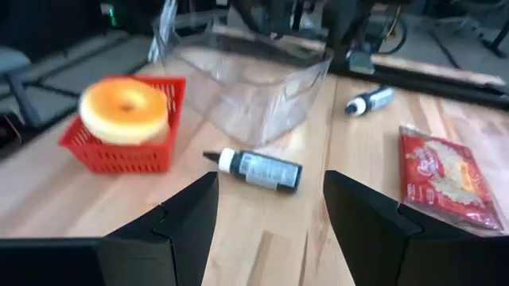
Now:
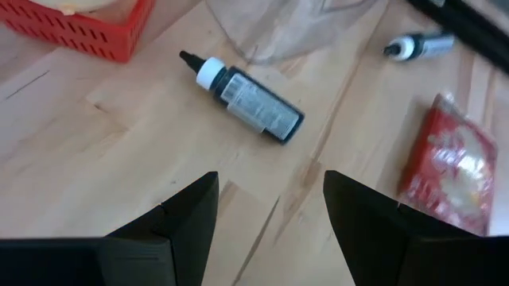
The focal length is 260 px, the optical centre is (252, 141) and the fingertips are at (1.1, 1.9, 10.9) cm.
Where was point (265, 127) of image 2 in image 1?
[278, 181]
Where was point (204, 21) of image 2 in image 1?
[213, 133]
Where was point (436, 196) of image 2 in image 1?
[433, 195]
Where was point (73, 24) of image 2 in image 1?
[133, 154]
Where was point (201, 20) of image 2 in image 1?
[210, 133]
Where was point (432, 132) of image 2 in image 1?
[407, 152]
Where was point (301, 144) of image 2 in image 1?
[310, 188]
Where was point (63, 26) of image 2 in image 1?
[126, 158]
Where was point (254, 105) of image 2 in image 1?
[264, 168]
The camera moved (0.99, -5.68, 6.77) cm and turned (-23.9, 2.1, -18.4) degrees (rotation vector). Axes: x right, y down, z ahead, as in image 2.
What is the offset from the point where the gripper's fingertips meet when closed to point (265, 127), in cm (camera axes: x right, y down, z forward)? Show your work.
Same point in image 1: (278, 181)
Lens distortion: small
Corrected for the turn = (278, 181) rotated by (23.9, -2.1, 18.4) degrees = (272, 77)
Shift in y = 77 - 127 = -50 px
Pixels from centre = 77 - 141 = -64 px
Depth = (focal length * move down - pixels from centre * move ahead) / shift = (260 * (-5.68) - (-64) * 6.77) / (-50) = (-1476.8 - (-433.28)) / (-50) = -1043.52 / (-50) = 20.9 cm
Right of the camera = (x - centre x) * depth / focal length = (265 - 252) * 20.9 / 260 = 1.0 cm
Down from the camera = (y - centre y) * depth / focal length = (127 - 141) * 20.9 / 260 = -1.1 cm
Offset = (right, down, depth) - fingertips = (1.0, -1.1, 20.9) - (1.1, 1.9, 10.9) = (-0.1, -3.0, 10.0) cm
Is that point where the fingertips would close? no
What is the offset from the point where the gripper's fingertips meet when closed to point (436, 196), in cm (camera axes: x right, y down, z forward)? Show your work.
Same point in image 1: (433, 195)
Lens distortion: small
Corrected for the turn = (433, 195) rotated by (23.9, -2.1, 18.4) degrees = (405, 137)
Shift in y = 137 - 196 = -59 px
Pixels from centre = 137 - 141 = -4 px
Depth = (focal length * move down - pixels from centre * move ahead) / shift = (260 * (-5.68) - (-4) * 6.77) / (-59) = (-1476.8 - (-27.08)) / (-59) = -1449.72 / (-59) = 24.6 cm
Right of the camera: about 17.6 cm
Down from the camera: about 5.3 cm
Offset = (right, down, depth) - fingertips = (17.6, 5.3, 24.6) - (1.1, 1.9, 10.9) = (16.5, 3.4, 13.7) cm
Is that point where the fingertips would close? no
